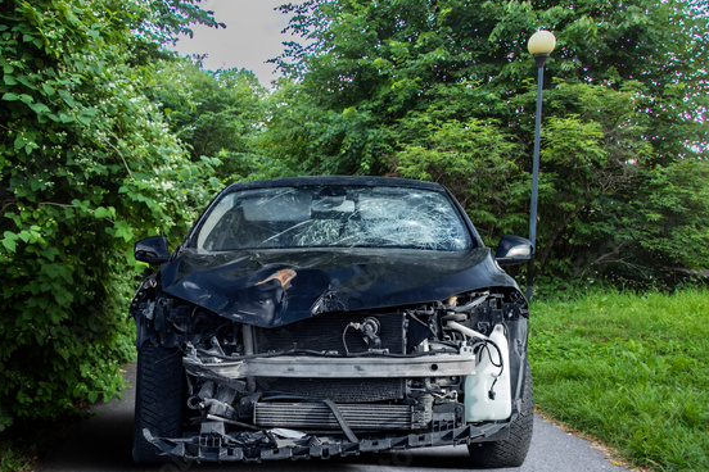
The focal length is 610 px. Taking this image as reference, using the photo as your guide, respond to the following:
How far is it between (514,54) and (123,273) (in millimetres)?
10257

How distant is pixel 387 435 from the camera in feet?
9.05

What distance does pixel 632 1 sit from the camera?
469 inches

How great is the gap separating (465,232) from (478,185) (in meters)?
7.77

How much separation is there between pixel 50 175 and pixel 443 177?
29.5 ft

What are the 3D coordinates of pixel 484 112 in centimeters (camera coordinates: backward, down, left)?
(-1204, -228, -235)

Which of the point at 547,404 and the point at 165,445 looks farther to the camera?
the point at 547,404

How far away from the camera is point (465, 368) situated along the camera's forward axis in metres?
2.77

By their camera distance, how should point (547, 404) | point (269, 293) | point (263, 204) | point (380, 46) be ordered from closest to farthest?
point (269, 293) < point (263, 204) < point (547, 404) < point (380, 46)

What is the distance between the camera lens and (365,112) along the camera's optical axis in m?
13.3

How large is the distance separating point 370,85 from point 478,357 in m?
12.2

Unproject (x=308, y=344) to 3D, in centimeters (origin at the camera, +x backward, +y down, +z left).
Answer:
(-275, 50, 22)

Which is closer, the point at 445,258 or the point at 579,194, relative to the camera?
the point at 445,258

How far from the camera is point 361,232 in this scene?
3675 millimetres

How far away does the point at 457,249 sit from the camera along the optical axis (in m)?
3.59

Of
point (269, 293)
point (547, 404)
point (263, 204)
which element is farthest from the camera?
point (547, 404)

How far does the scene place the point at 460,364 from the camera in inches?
109

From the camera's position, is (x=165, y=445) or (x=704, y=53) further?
(x=704, y=53)

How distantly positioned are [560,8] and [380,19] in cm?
404

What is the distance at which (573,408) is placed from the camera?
16.2ft

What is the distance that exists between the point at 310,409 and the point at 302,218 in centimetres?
140

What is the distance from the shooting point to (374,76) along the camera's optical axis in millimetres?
13901

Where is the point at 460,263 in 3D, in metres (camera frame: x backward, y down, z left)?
(-3.17, 0.15, -0.51)
